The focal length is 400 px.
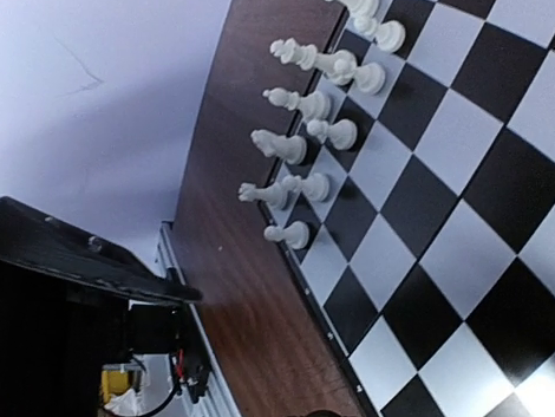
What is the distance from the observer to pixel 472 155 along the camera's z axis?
132 millimetres

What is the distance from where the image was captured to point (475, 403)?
0.383ft

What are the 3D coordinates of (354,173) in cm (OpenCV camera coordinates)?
(3.8, -1.7, 19.4)

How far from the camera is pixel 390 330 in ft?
0.526

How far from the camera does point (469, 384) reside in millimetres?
121

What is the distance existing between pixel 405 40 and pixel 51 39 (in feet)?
1.645

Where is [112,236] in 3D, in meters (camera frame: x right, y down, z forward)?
(-0.283, 0.046, 0.649)

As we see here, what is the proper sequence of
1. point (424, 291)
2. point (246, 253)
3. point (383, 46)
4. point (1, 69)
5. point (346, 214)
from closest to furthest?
point (424, 291) < point (383, 46) < point (346, 214) < point (246, 253) < point (1, 69)

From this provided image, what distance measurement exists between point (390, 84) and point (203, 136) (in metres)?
0.354

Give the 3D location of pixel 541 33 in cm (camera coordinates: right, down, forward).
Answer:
(8.9, -6.1, 10.7)

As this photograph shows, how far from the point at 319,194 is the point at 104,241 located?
11.2 centimetres

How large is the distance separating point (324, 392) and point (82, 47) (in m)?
0.521

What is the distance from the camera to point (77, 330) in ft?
0.489

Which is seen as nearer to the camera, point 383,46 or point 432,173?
point 432,173

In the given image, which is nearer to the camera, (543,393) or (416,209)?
(543,393)

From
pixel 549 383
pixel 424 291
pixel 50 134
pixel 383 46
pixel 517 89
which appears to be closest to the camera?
pixel 549 383

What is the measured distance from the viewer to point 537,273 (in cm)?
10.4

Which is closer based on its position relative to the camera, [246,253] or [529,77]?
[529,77]

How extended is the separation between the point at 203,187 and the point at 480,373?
394 mm

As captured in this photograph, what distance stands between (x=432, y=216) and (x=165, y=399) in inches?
19.24

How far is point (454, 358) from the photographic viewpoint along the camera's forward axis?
0.129m

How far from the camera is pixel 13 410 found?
0.374 feet

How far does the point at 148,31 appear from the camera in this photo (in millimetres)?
502
